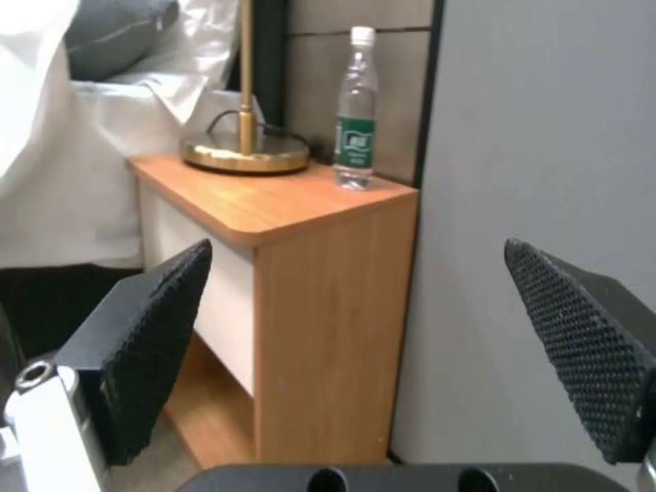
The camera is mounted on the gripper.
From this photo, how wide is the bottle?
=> Around 5.8 centimeters
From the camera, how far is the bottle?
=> Around 51.0 centimeters
